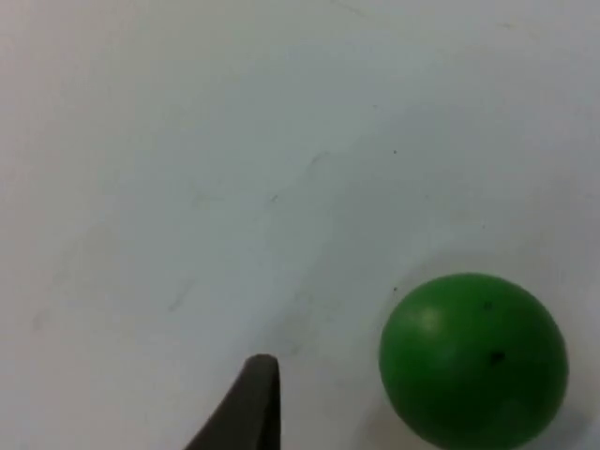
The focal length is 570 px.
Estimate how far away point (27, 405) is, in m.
0.153
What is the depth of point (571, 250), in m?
0.175
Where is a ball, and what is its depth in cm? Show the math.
Location: (474, 361)
Opposite edges: (379, 361), (567, 361)
Size in the image = 567 - 379 = 188 px
Real size ≈ 4.5 cm
Distance = focal length × real size / size in the image = 570 × 4.5 / 188 = 13.6 cm
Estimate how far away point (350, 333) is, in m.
0.163
